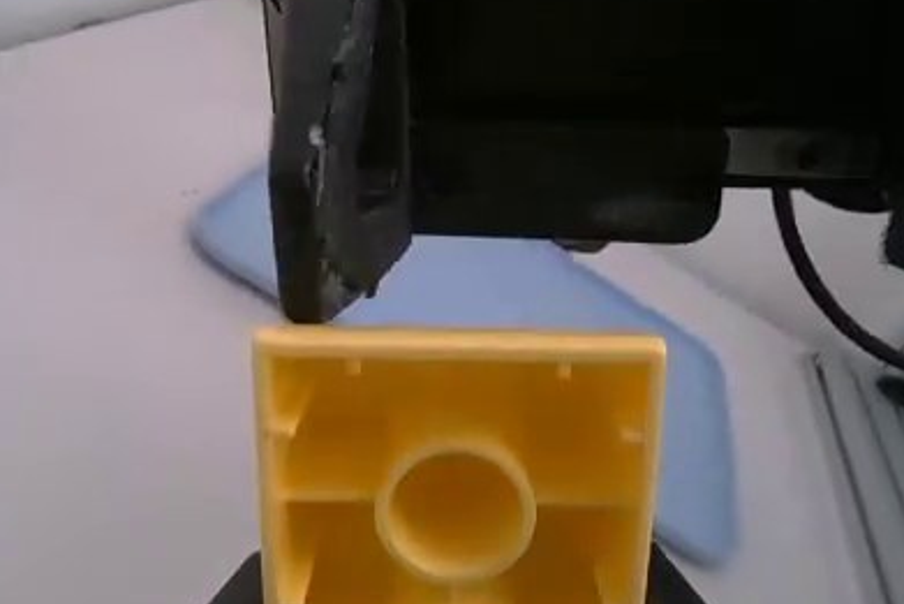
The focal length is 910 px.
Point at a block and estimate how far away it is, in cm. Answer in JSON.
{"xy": [461, 575], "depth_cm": 7.4}
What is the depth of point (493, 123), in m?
0.148
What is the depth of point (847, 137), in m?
0.150
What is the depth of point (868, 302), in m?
0.853
